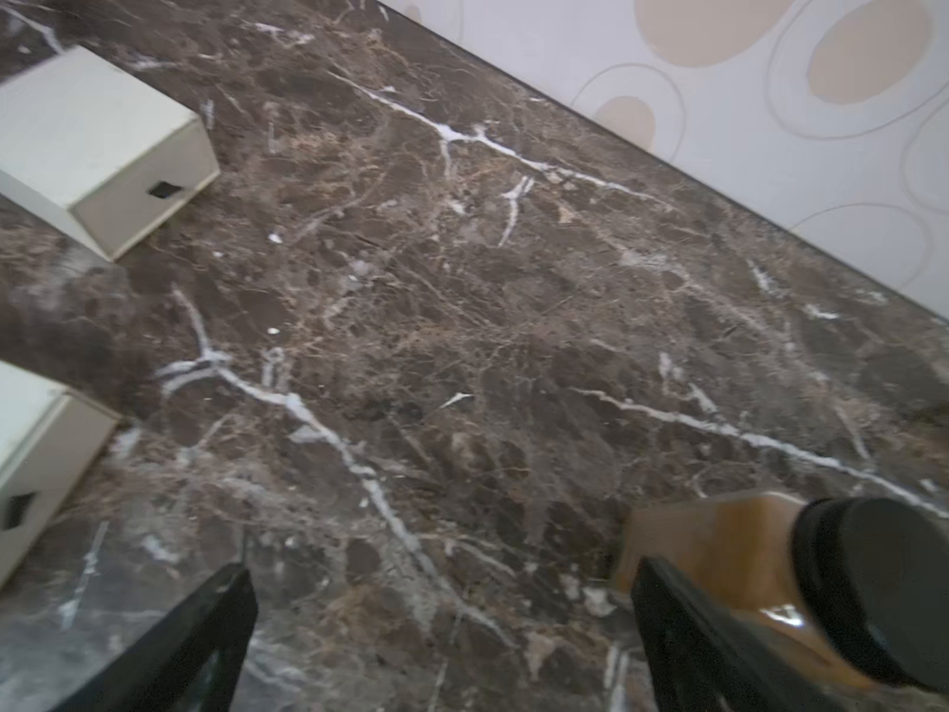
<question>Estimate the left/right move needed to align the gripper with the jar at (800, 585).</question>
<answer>9.9 centimeters to the right, approximately.</answer>
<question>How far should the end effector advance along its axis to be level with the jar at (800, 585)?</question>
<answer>Roughly 1.1 centimeters.</answer>
